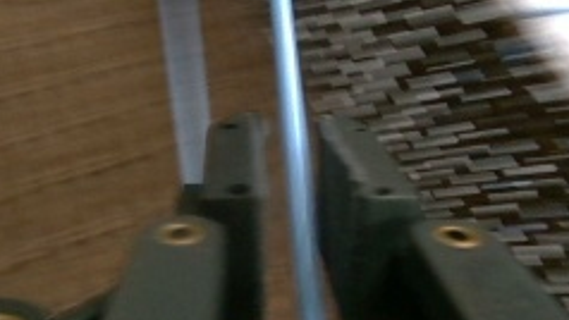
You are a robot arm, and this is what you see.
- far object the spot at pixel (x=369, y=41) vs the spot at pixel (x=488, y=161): The spot at pixel (x=369, y=41)
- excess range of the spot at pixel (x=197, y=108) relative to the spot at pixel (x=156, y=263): 19 cm
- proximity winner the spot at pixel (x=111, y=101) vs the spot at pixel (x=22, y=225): The spot at pixel (x=22, y=225)
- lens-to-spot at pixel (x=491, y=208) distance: 22 cm
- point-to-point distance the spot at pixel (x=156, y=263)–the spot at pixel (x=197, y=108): 19 cm
